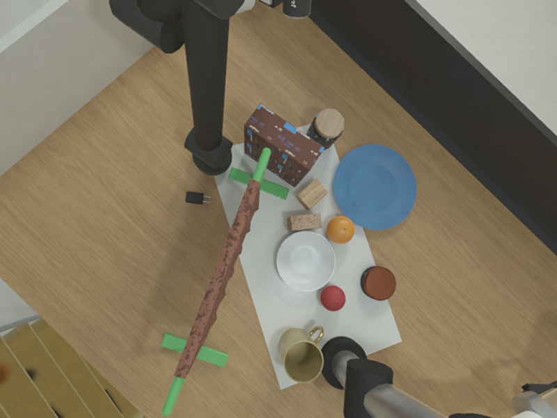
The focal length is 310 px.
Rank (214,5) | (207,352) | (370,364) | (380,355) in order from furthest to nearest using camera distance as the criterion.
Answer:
(380,355) > (207,352) > (370,364) > (214,5)

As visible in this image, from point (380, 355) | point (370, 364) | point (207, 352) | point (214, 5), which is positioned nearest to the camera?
point (214, 5)

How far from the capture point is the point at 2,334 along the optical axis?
60.64 inches

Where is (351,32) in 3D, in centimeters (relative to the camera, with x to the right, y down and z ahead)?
(20.1, -48.4, 86.1)

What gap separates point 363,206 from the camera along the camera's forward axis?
843 millimetres

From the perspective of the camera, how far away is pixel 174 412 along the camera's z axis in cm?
74.2

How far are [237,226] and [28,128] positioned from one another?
58.6 centimetres

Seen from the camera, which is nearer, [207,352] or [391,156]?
[207,352]

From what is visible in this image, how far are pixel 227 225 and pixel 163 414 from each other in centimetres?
42.7

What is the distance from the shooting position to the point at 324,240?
2.617ft

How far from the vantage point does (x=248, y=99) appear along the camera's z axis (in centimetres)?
84.8

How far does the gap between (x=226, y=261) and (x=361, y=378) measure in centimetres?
34.5

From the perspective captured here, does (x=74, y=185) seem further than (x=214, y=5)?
Yes

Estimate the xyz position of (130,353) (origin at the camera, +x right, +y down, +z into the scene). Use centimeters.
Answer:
(-35.2, 34.3, 74.6)

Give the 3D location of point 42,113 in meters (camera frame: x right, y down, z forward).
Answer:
(-0.539, -0.218, 0.716)

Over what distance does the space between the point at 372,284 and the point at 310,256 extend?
0.557 ft

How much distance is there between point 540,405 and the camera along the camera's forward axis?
62.4cm

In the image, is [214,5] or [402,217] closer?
[214,5]

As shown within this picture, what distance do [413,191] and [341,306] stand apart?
1.199ft

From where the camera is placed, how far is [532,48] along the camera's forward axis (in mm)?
2061

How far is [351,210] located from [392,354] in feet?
1.274

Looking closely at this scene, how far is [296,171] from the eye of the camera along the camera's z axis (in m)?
0.692

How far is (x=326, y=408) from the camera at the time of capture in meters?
0.780
